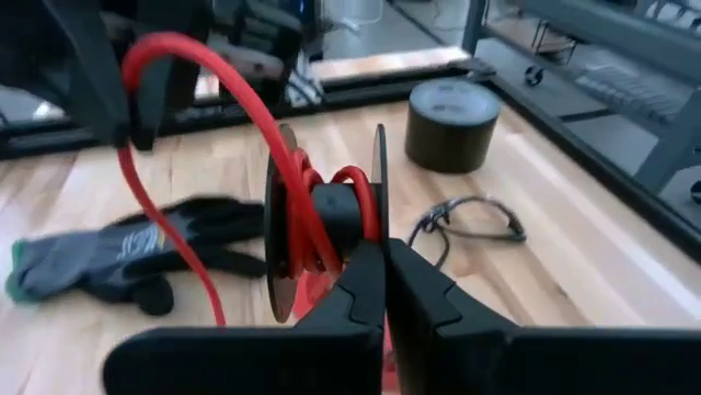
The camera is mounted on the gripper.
the spool at (454, 105) width, estimated ... 9.8cm
the dark disc at (280, 285) observed depth ... 11.0cm
